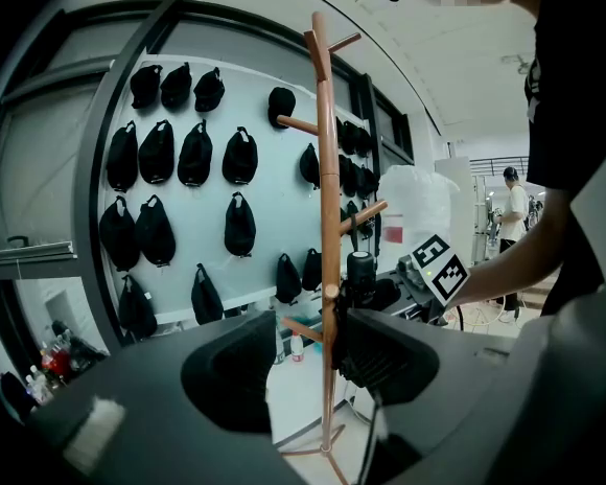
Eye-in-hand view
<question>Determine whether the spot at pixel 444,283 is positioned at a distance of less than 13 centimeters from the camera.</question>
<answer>No</answer>
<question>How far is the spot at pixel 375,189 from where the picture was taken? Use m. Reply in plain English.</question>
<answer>The distance from the camera to the spot at pixel 375,189 is 1.122 meters.</answer>
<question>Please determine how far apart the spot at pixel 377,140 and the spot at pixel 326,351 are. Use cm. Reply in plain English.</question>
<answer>Measured in 3D, the distance from the spot at pixel 377,140 to the spot at pixel 326,351 is 144.4 centimeters.</answer>
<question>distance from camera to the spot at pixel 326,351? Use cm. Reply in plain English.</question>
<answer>The distance from the camera to the spot at pixel 326,351 is 27.5 centimeters.</answer>
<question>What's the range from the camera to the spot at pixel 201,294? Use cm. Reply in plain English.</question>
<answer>The spot at pixel 201,294 lies at roughly 57.8 centimeters from the camera.</answer>
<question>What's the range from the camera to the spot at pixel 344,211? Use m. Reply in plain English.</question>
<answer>From where the picture was taken, the spot at pixel 344,211 is about 0.979 meters away.</answer>
